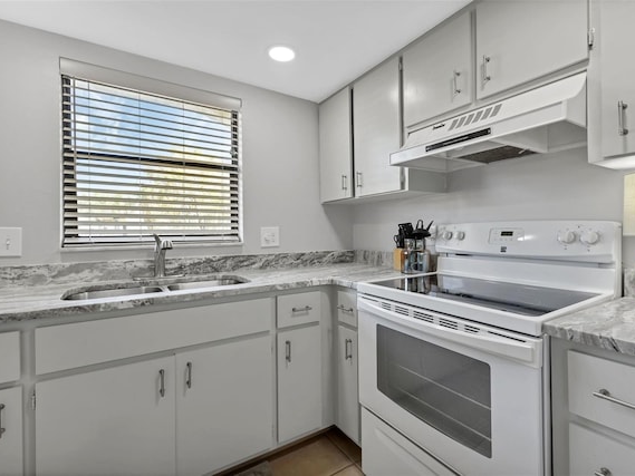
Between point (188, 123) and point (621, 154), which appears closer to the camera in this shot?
point (621, 154)

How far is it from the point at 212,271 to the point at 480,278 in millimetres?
1573

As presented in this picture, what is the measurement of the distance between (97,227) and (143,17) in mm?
1090

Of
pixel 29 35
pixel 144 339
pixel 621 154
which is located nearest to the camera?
pixel 621 154

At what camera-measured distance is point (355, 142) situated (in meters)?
2.17

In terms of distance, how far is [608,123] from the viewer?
3.45ft

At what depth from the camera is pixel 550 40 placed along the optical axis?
3.95ft

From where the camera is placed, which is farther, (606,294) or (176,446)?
(176,446)

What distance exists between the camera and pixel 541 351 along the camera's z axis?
36.0 inches

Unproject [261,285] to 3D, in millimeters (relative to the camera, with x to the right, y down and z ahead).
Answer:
(-272, 236, 1638)

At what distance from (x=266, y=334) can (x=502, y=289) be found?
3.70ft

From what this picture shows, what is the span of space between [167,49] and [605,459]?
8.16 ft

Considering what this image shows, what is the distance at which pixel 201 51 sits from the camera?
1.88 m

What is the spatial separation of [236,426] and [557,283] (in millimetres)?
1606

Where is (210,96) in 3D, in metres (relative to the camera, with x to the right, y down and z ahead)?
(-0.68, -0.91, 2.15)

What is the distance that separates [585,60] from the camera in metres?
1.12

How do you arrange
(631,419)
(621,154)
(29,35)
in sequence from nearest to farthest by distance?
(631,419)
(621,154)
(29,35)

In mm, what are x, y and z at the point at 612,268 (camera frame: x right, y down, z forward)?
(1131, 115, 1231)

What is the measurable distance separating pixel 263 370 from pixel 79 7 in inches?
74.8

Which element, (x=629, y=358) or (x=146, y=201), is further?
(x=146, y=201)

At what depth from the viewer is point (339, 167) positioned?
91.0 inches

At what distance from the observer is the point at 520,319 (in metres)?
0.95

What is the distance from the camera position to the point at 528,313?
101 centimetres
